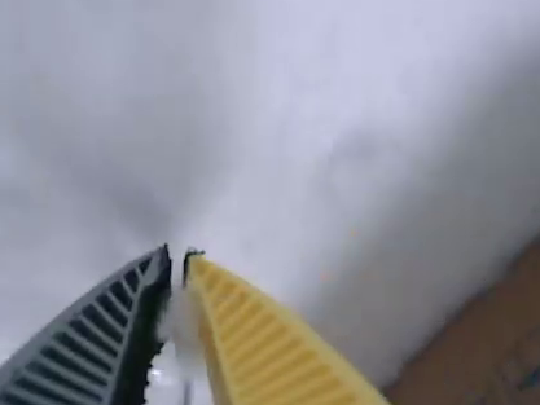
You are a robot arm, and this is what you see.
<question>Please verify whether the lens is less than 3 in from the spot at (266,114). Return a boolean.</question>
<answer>False</answer>
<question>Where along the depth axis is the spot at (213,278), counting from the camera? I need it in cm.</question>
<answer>12.6</answer>
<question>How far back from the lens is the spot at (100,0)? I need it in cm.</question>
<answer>12.0</answer>
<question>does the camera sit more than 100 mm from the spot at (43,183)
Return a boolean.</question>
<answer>True</answer>
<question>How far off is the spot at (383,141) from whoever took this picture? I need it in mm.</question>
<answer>145</answer>
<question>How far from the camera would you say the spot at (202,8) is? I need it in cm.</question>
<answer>12.3</answer>
